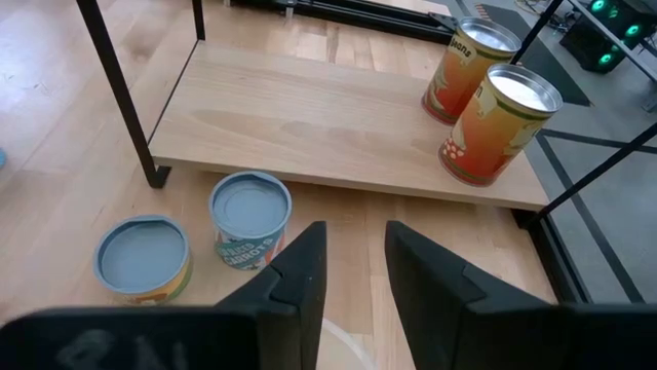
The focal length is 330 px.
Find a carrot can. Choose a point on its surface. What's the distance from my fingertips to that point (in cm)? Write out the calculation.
Where the fingertips would meet: at (360, 241), depth ≈ 10.9 cm
Carrot can: at (516, 99), depth ≈ 27.4 cm
Forward = object depth - fingertip depth = 27.4 - 10.9 = 16.5 cm
Right of the fingertips ≈ 14.5 cm
Down from the fingertips ≈ -8.9 cm
Total distance = sqrt(forward^2 + right^2 + down^2) = sqrt(16.5^2 + 14.5^2 + (-8.9)^2) = 23.7 cm
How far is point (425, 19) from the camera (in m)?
0.654
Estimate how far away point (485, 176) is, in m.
0.336
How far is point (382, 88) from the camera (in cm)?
42.0
